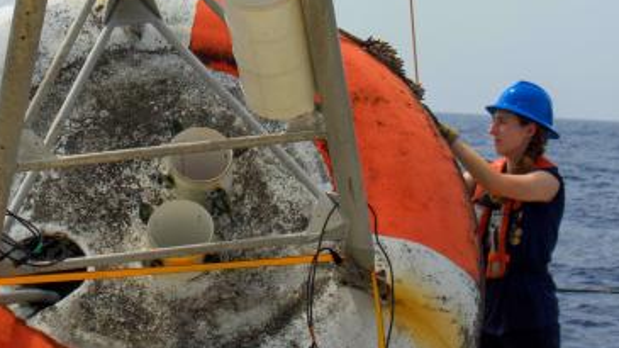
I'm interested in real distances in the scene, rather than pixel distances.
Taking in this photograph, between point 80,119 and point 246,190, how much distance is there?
50 centimetres

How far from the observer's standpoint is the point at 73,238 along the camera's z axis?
453 centimetres

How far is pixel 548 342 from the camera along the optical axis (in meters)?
4.89

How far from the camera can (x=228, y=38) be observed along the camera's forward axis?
474 centimetres

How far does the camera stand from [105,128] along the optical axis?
464cm

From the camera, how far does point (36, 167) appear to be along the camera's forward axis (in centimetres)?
386

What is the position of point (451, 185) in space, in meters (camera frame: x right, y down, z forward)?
(0.39, 0.03, 4.60)

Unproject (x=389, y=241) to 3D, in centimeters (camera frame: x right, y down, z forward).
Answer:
(21, 17, 436)

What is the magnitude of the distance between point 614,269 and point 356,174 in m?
18.1

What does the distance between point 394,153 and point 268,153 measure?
1.26 ft

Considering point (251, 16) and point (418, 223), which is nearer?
point (251, 16)

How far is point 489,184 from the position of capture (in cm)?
481

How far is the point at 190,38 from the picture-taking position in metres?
4.70

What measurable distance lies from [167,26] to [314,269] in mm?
807

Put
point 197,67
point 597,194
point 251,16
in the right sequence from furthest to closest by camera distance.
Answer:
point 597,194 → point 197,67 → point 251,16

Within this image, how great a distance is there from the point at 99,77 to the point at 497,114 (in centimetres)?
121

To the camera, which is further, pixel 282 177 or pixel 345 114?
pixel 282 177

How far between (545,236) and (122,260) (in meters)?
1.47

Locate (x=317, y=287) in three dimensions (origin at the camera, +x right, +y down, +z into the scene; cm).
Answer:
(2, 29, 426)

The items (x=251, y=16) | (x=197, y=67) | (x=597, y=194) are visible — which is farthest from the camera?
(x=597, y=194)

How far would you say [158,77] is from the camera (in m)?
4.71

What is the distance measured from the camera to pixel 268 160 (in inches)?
185

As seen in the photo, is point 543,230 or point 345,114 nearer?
point 345,114
